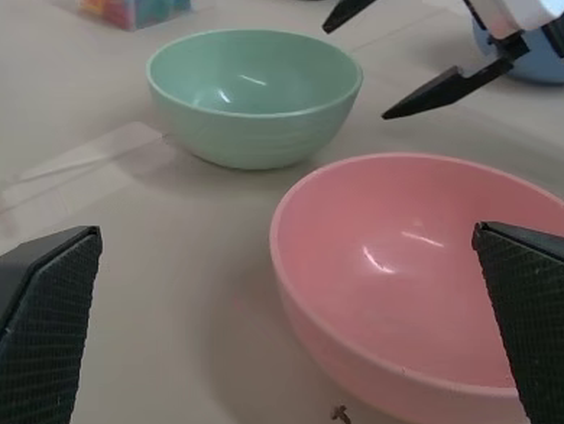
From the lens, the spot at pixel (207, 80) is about seventeen inches away.
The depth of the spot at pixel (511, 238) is four inches.
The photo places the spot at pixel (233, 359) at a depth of ten inches.
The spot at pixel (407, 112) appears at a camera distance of fifteen inches.
